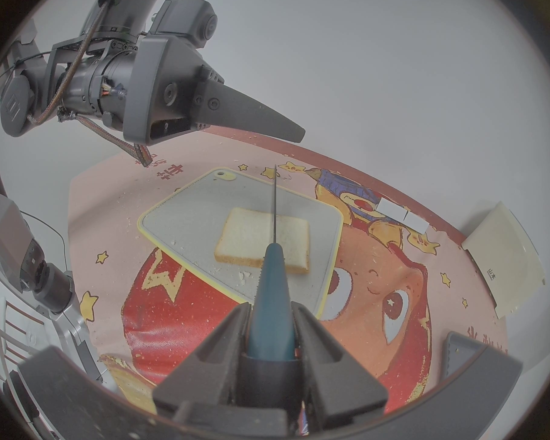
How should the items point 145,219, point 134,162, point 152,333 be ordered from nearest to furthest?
point 152,333 < point 145,219 < point 134,162

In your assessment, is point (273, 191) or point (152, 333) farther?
point (273, 191)

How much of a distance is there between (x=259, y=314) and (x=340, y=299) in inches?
4.52

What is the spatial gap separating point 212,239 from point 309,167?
0.29m

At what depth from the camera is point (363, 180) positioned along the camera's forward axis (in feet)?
1.22

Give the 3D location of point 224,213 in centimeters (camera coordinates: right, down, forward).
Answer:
(-7.0, -0.9, 21.3)

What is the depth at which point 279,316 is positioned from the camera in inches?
2.76

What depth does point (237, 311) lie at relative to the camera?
0.248 ft

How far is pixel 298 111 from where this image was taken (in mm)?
426

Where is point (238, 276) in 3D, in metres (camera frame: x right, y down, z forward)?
(-0.037, 0.057, 0.150)

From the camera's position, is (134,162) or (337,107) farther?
(337,107)

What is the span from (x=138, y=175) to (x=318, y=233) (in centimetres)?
37.8

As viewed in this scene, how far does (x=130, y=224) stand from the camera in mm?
175

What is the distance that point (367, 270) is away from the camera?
179 millimetres

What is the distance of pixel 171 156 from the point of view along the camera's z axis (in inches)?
13.42

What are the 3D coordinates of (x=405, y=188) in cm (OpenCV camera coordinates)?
(36.5, -8.9, 36.3)

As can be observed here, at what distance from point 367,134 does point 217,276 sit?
46.7cm

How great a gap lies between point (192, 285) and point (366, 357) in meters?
0.18

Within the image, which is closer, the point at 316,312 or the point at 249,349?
the point at 249,349

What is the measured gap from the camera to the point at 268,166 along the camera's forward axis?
34.0 cm

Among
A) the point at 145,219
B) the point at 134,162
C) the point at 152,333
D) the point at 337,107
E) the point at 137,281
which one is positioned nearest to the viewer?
the point at 152,333

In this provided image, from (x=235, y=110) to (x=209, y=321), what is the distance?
0.16 meters

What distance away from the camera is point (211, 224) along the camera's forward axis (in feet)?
0.64
